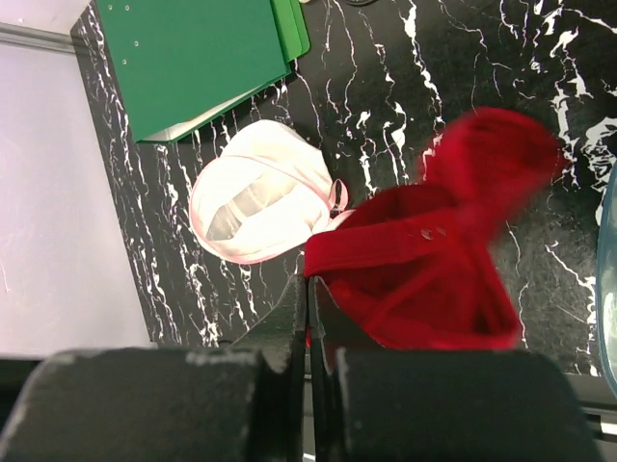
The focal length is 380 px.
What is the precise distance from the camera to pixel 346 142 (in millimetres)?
438

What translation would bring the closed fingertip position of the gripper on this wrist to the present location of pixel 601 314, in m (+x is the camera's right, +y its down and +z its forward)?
(0.200, 0.035, 0.106)

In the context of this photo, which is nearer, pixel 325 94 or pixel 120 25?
pixel 325 94

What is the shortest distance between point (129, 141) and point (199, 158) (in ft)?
0.734

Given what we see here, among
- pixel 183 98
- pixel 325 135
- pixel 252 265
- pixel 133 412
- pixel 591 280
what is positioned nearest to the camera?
pixel 133 412

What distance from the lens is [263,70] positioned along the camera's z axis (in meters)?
0.470

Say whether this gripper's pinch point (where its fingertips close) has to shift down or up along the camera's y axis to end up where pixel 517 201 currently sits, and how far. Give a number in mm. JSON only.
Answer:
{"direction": "up", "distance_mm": 50}

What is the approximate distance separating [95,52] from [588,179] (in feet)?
2.832

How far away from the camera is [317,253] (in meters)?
0.165

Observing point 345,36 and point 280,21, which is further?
point 280,21

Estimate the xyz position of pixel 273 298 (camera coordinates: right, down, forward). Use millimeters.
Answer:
(-58, 95, 565)

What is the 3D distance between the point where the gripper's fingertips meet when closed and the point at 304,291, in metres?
0.025

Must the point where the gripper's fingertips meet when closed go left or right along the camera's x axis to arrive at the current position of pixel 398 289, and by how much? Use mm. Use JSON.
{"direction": "right", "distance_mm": 45}

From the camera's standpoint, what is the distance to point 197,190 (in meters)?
0.460

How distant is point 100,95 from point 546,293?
85.3cm

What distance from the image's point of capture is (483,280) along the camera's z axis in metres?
0.218

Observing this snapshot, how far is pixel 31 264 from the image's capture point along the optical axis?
72.4 cm

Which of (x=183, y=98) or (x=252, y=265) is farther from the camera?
(x=252, y=265)

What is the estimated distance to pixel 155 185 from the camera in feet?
2.318

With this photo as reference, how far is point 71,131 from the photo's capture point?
809 mm

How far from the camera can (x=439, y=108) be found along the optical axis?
1.205ft

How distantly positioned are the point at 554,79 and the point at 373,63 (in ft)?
0.565

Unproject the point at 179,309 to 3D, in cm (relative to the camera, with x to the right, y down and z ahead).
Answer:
(-25.9, 14.6, 73.7)

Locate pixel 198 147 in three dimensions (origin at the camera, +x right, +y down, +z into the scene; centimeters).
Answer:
(-18.4, -14.1, 60.7)

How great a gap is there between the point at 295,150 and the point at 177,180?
31.4cm

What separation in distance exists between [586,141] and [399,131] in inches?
6.46

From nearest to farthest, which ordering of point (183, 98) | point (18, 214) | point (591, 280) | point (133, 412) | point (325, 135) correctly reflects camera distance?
point (133, 412) → point (591, 280) → point (325, 135) → point (183, 98) → point (18, 214)
